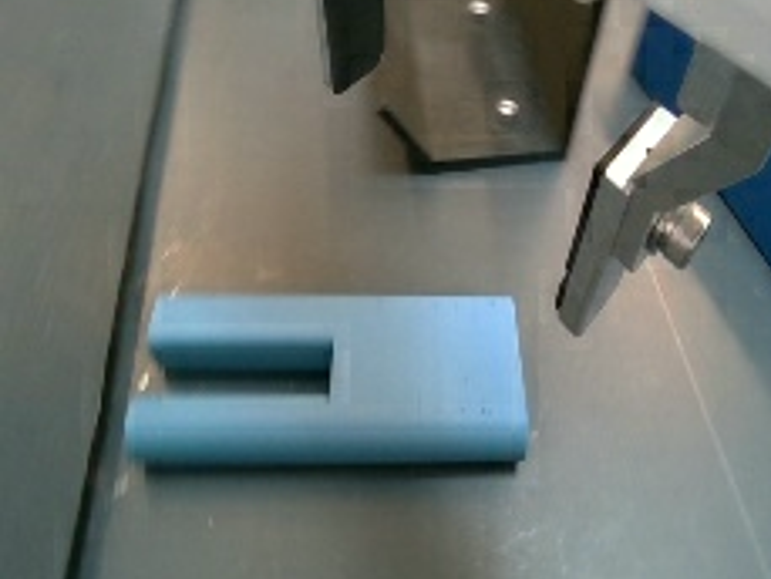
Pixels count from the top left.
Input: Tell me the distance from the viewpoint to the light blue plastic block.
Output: roughly 20.6 cm
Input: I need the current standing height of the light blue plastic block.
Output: roughly 2.0 cm
